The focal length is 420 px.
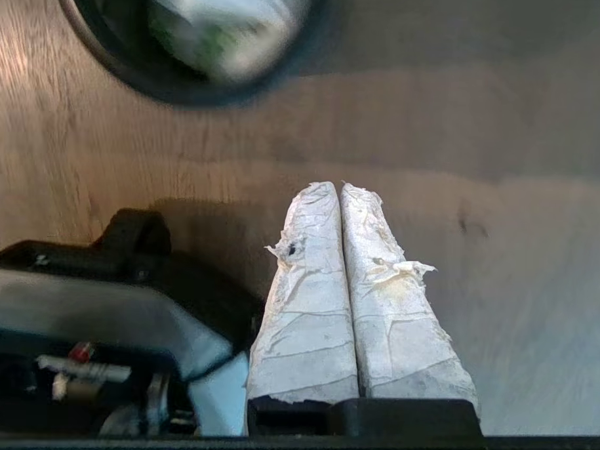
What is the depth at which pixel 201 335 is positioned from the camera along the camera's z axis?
0.56 m

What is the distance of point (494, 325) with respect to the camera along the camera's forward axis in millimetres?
768

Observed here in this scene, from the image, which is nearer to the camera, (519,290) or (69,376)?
(69,376)

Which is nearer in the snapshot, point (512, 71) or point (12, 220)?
point (512, 71)

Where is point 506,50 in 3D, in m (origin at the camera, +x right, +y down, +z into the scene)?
(0.288, -0.244, 0.590)

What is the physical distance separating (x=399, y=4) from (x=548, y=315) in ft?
1.91

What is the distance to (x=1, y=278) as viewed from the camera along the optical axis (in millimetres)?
547

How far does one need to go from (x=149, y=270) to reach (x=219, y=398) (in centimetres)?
20.4

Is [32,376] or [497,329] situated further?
[497,329]

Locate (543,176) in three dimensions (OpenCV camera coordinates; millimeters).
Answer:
(377, -76, 654)

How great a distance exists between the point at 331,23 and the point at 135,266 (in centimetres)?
43.5

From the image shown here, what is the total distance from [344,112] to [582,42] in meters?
0.34

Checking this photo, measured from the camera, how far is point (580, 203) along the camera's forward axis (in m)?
0.67

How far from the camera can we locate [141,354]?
22.79 inches

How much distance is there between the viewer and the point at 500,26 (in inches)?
22.80

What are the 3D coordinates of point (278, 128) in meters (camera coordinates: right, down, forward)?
(-0.035, -0.151, 0.666)

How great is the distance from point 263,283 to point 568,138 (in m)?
0.55

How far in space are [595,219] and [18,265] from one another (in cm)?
85.4

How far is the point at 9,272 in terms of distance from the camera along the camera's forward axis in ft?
1.79

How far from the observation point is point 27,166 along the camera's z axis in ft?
2.43

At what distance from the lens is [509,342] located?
0.78m
